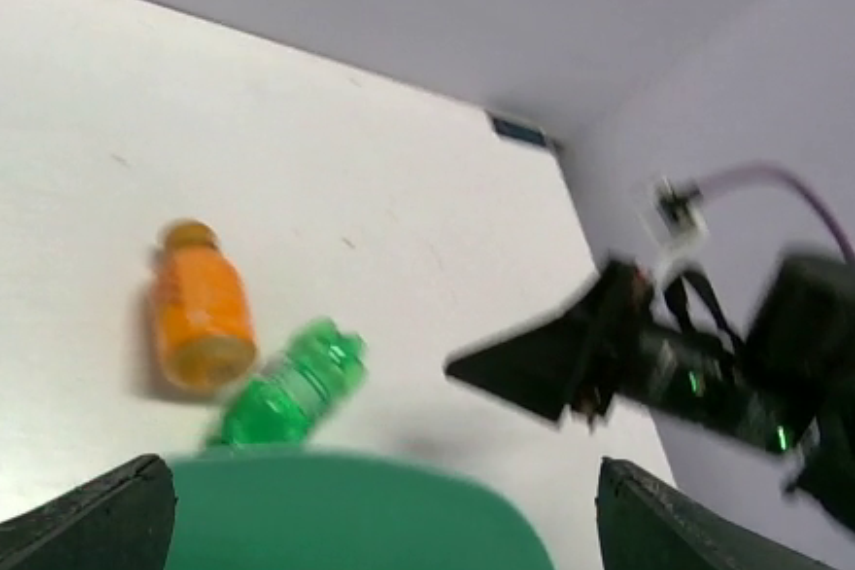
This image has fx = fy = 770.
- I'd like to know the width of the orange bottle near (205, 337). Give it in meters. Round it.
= 0.06
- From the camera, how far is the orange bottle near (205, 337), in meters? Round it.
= 0.48
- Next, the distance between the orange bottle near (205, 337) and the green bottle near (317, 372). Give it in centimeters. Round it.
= 9
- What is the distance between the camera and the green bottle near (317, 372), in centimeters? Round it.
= 54
